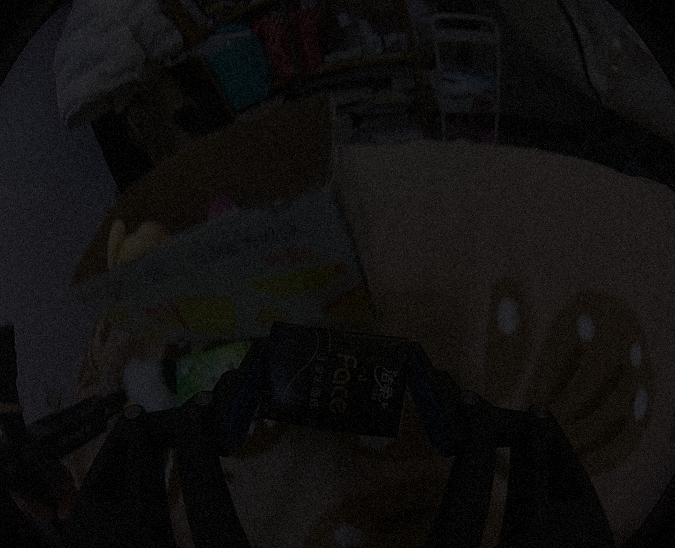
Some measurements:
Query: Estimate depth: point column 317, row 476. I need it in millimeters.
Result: 136
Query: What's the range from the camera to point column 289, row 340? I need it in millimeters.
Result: 110
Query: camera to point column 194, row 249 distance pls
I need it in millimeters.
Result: 104
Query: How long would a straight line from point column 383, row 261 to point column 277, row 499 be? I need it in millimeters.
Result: 201
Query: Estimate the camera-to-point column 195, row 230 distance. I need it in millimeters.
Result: 95
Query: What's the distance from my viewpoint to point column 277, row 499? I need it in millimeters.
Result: 131
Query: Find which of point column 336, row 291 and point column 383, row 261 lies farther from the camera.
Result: point column 383, row 261
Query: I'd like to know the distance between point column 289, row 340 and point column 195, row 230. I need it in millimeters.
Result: 62
